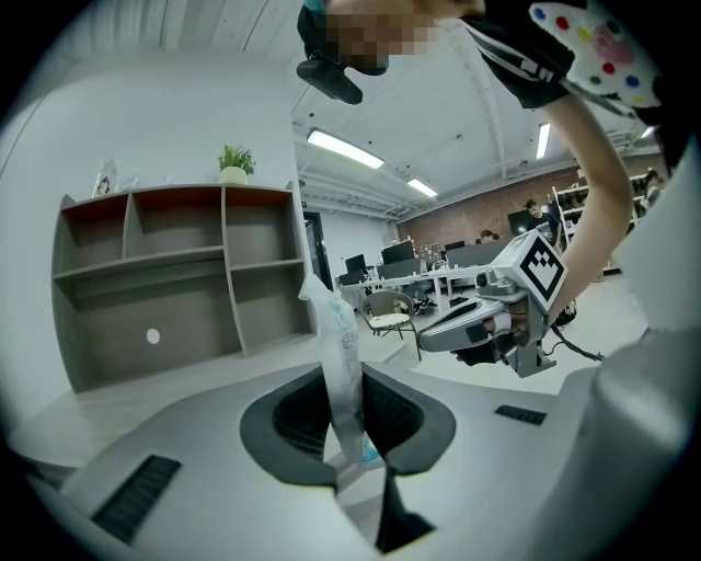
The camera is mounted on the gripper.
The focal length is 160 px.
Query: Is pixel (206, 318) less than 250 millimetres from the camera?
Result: No.
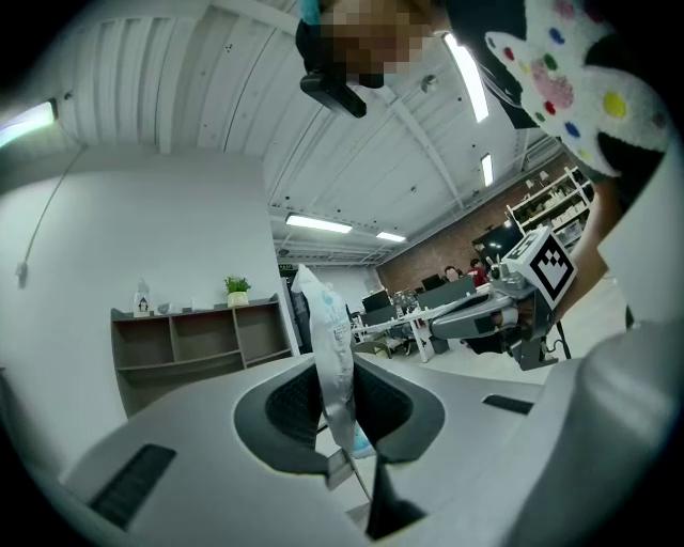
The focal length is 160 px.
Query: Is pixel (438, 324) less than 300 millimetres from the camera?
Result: Yes.
